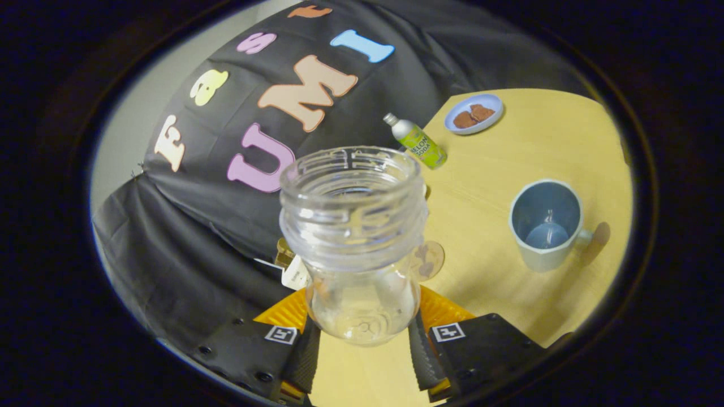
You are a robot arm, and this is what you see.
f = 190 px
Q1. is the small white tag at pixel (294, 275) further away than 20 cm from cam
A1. yes

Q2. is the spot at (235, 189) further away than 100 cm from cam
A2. no

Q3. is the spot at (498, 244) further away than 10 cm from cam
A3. yes

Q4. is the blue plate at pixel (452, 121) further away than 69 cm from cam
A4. no

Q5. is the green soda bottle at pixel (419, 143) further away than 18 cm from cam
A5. yes

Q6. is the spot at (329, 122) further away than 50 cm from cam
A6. yes

